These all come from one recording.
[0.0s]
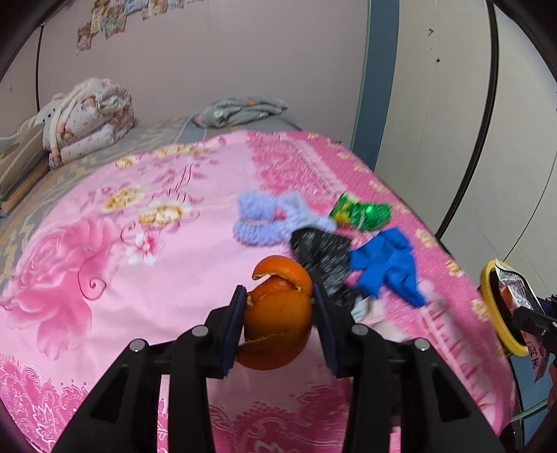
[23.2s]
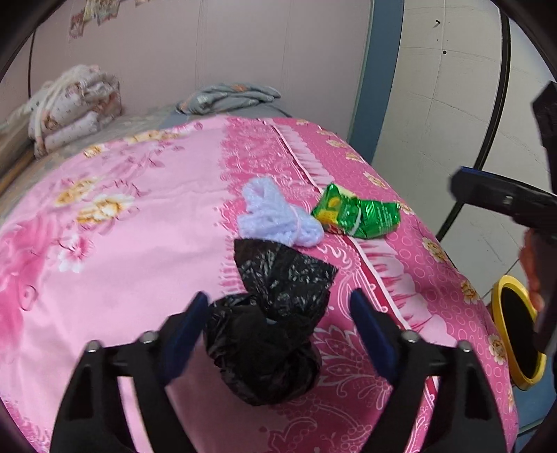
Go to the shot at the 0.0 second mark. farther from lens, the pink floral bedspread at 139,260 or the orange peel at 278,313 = the pink floral bedspread
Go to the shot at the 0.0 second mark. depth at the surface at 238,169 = 45.8 centimeters
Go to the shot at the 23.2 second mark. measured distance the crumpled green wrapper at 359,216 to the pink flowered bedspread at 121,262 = 25.1 centimeters
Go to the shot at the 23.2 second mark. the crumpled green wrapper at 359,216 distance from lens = 21.2 centimeters
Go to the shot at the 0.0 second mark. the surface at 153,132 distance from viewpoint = 103.3 centimeters
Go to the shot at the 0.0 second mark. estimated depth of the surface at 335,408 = 12.7 centimeters
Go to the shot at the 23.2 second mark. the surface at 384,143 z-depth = 117.9 centimeters
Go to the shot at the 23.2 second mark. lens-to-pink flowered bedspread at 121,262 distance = 17.2 centimeters
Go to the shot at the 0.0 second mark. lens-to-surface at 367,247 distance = 25.3 centimeters
